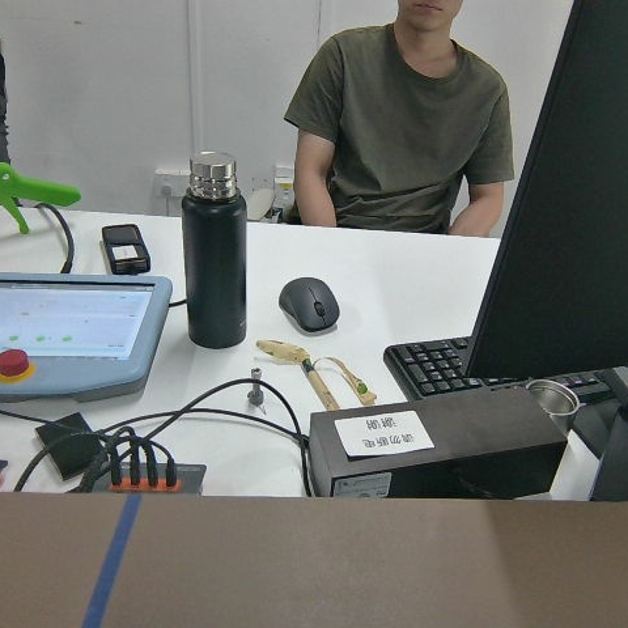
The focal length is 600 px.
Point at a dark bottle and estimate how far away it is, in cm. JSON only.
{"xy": [213, 206], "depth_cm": 64.8}
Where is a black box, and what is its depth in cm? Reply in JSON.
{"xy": [499, 448], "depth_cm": 54.1}
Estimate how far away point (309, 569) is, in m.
0.379
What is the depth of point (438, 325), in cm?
83.3
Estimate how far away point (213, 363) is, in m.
0.710
